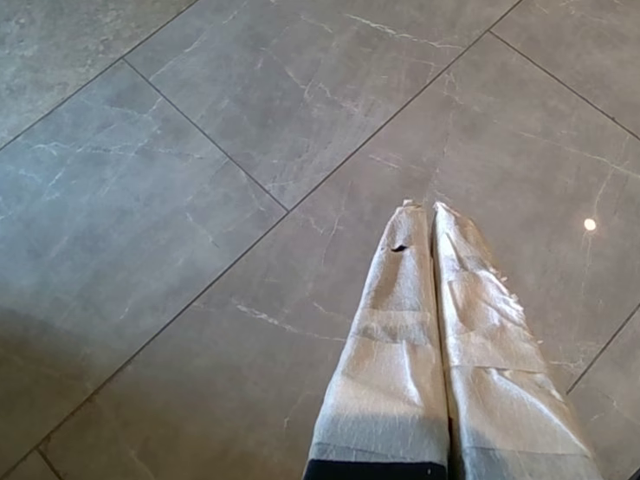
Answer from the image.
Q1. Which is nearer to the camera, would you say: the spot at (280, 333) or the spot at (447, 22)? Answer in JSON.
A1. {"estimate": "spot at (280, 333)"}

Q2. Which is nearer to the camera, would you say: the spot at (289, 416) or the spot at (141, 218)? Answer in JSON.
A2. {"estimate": "spot at (289, 416)"}

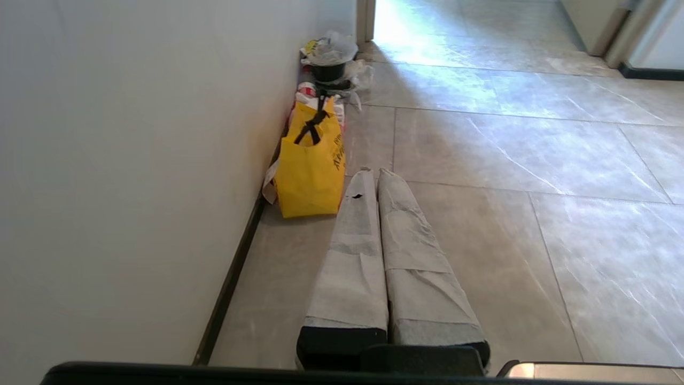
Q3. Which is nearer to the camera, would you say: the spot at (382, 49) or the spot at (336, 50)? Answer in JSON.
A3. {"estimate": "spot at (336, 50)"}

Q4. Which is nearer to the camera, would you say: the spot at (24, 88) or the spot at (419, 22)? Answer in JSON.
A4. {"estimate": "spot at (24, 88)"}

